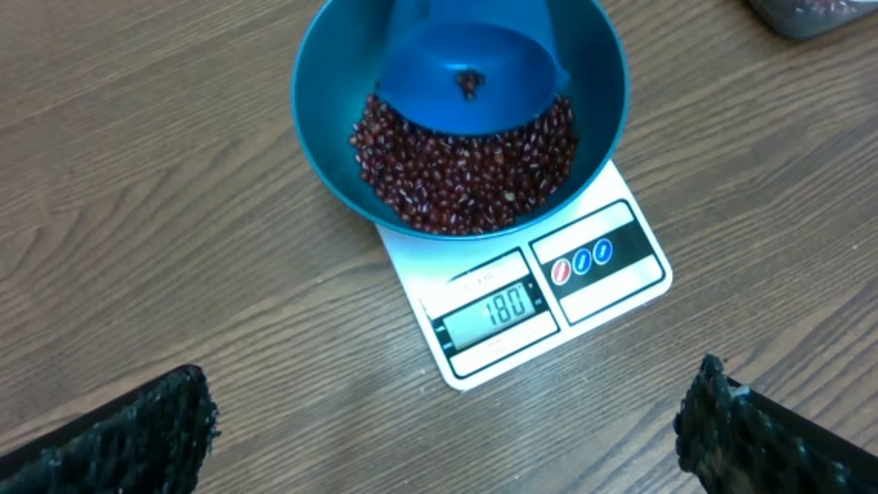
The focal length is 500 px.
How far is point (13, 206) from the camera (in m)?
0.345
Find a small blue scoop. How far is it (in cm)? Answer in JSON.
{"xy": [487, 16], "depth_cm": 21.9}
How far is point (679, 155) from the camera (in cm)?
34.0
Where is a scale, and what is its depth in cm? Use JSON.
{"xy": [510, 293], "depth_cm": 29.9}
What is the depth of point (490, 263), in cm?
30.2
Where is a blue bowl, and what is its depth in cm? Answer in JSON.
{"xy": [343, 46], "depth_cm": 28.2}
